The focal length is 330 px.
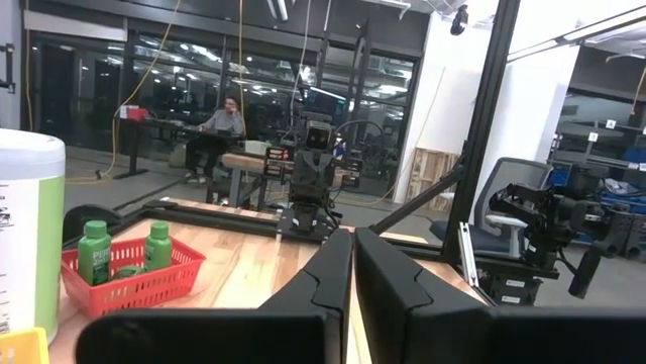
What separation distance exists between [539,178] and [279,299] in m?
2.52

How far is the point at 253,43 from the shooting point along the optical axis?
3.76 meters

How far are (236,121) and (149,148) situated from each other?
3.792 feet

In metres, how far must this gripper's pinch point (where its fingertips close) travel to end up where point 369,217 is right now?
3.40

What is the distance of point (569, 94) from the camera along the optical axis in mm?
3573

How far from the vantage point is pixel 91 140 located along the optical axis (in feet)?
12.53

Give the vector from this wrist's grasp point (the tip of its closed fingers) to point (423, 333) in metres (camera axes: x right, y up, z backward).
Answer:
(0.006, -0.005, 0.057)

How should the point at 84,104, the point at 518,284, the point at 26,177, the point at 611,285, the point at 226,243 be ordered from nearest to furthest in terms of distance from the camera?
the point at 26,177, the point at 226,243, the point at 518,284, the point at 611,285, the point at 84,104

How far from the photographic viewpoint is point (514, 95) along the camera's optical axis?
3495 millimetres

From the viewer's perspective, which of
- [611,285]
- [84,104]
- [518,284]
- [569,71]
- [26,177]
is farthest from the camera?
[84,104]

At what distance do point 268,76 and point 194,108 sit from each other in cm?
95.2

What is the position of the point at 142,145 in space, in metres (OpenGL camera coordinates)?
(-2.184, 0.479, -3.887)

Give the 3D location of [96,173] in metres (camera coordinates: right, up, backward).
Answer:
(-2.568, 0.132, -3.633)

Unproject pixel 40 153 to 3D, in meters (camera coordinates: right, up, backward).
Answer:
(-0.254, 0.029, -0.289)

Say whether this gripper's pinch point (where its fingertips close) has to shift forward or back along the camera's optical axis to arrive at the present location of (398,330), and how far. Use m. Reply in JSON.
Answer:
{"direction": "back", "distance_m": 0.046}

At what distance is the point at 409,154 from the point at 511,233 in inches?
91.45

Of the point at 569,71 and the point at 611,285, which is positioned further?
the point at 569,71

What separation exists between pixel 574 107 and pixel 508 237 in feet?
8.08

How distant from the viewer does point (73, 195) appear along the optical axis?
2.85 m

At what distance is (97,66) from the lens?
3.71 metres

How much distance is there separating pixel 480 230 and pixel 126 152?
12.691 feet

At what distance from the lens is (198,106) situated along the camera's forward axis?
149.89 inches

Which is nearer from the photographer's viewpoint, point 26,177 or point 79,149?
point 26,177

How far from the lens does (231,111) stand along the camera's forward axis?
12.043ft

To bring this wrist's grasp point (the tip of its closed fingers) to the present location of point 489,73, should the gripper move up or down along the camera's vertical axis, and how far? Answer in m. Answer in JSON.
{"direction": "up", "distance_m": 0.260}

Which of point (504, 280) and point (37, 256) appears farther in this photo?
point (504, 280)

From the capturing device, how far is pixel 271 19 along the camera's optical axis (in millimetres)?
3726
